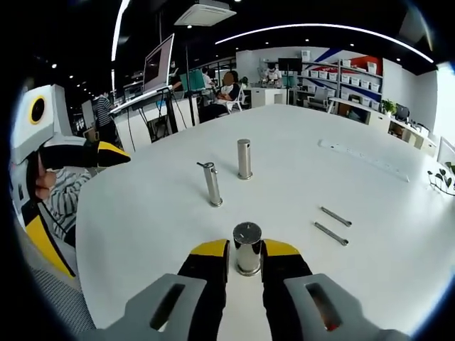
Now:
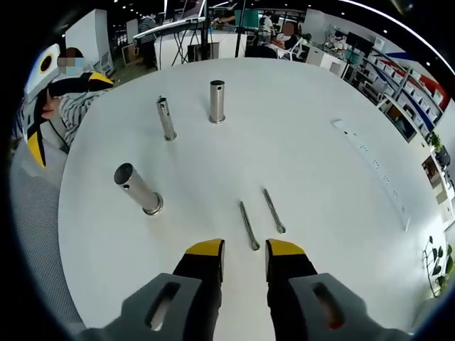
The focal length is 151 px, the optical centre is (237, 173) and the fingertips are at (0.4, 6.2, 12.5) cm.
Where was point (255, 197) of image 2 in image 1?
[319, 214]
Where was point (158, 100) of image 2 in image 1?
[205, 165]
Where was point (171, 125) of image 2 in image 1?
[217, 190]
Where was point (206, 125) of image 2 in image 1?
[240, 182]
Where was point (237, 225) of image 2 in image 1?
[321, 238]
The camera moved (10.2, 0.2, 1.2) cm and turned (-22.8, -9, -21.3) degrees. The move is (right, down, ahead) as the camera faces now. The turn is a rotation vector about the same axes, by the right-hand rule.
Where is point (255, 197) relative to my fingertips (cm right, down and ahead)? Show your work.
Match in image 1: (319, 214)
Lens distortion: too large to triangulate
Depth ~ 16.2 cm
Right of the camera = (x - centre x) * depth / focal length = (255 - 237) * 16.2 / 151 = 1.9 cm
Down from the camera = (y - centre y) * depth / focal length = (197 - 173) * 16.2 / 151 = 2.6 cm
From the fingertips = (right, down, depth) - fingertips = (1.9, 2.6, 16.2) - (0.4, 6.2, 12.5) = (1.5, -3.6, 3.7) cm
If I closed now, would that point be between the fingertips? no
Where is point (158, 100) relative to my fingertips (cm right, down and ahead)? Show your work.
Match in image 1: (205, 165)
Lens distortion: too large to triangulate
Depth ~ 14.7 cm
Right of the camera ~ -9.3 cm
Down from the camera ~ -8.8 cm
From the fingertips = (right, down, depth) - fingertips = (-9.3, -8.8, 14.7) - (0.4, 6.2, 12.5) = (-9.7, -15.0, 2.2) cm
If I closed now, would that point be between the fingertips? no
